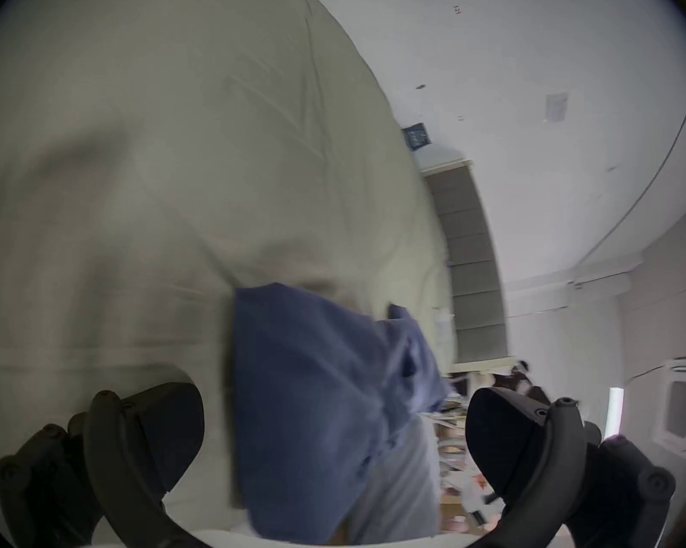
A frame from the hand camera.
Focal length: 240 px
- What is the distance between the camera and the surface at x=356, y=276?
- Approx. 23.8 centimetres
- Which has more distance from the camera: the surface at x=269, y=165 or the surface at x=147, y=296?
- The surface at x=269, y=165
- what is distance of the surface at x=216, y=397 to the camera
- Approx. 8.9 centimetres
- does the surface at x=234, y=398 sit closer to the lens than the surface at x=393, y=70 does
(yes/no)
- Yes
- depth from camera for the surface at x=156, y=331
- Approx. 7.2 centimetres
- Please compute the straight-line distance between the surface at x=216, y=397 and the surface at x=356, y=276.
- Approx. 17.3 centimetres
